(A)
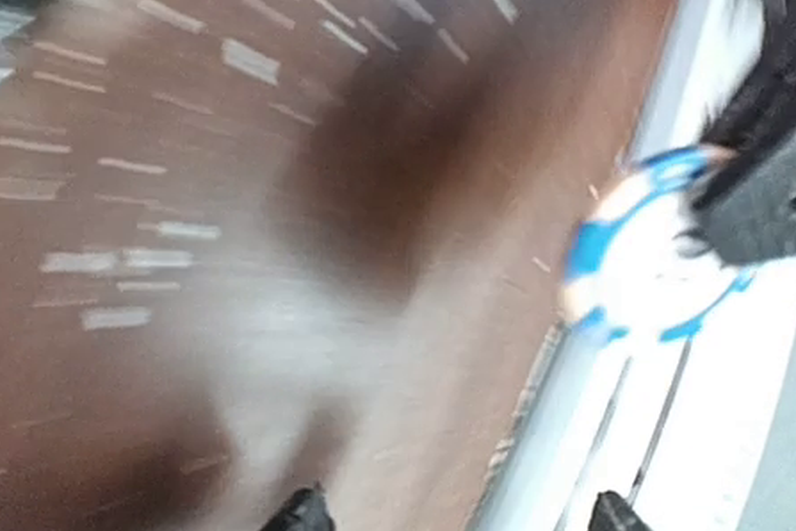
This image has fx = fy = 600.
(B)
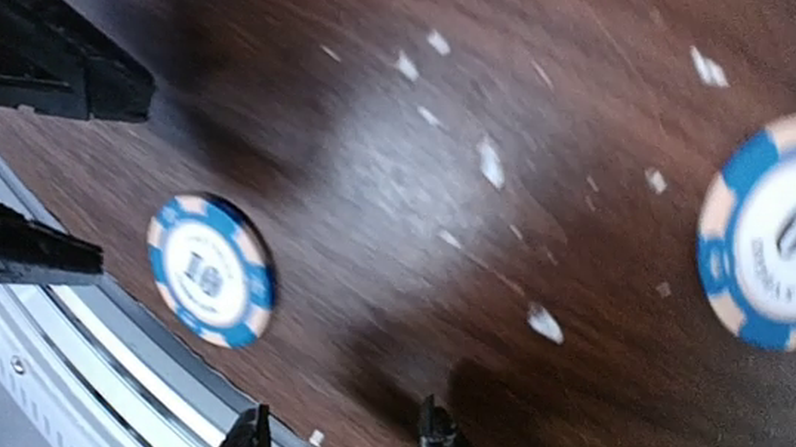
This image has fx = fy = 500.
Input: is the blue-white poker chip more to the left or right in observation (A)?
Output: right
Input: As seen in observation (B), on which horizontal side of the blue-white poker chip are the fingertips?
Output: right
